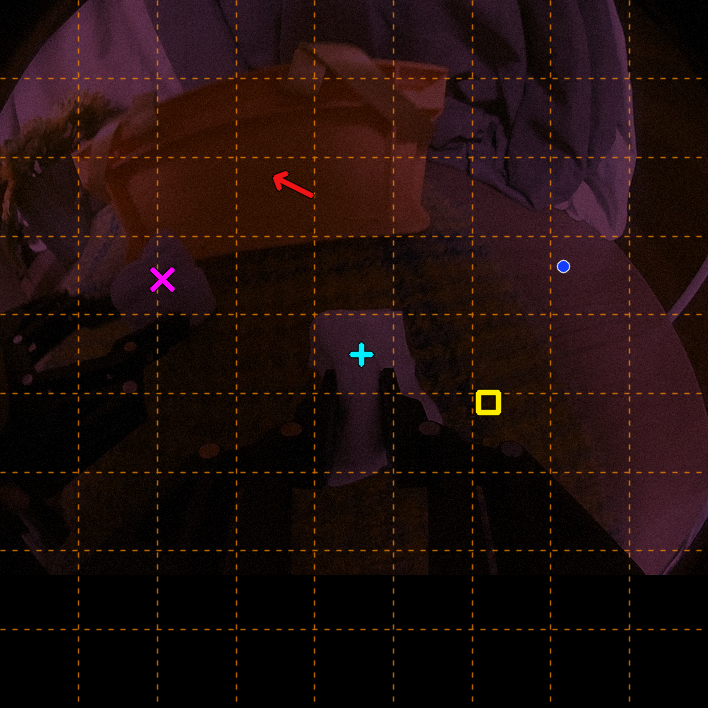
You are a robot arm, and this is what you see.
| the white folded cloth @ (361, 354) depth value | 115 millimeters |
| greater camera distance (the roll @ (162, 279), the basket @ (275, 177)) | the basket |
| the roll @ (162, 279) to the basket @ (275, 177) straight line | 102 millimeters |
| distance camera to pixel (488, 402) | 131 millimeters |
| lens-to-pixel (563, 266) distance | 215 millimeters |
